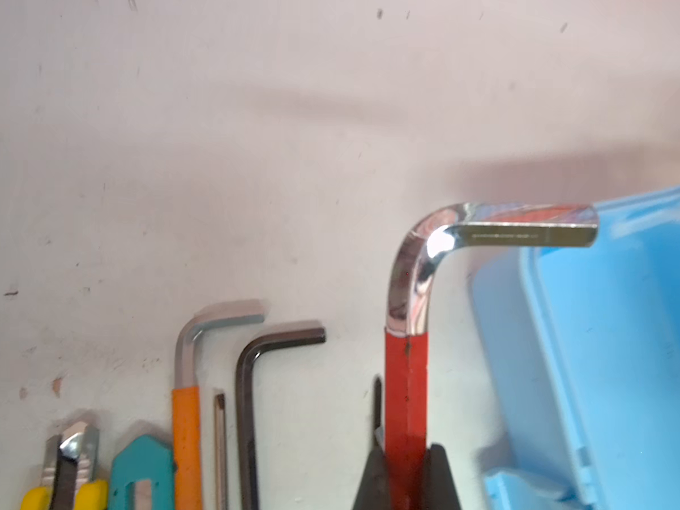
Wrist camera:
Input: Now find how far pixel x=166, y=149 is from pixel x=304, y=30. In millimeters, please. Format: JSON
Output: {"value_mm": 110}
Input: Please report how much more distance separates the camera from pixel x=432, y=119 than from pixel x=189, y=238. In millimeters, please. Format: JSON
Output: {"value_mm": 34}
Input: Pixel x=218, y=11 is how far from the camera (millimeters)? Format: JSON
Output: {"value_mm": 243}
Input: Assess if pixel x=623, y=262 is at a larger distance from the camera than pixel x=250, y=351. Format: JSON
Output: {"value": true}
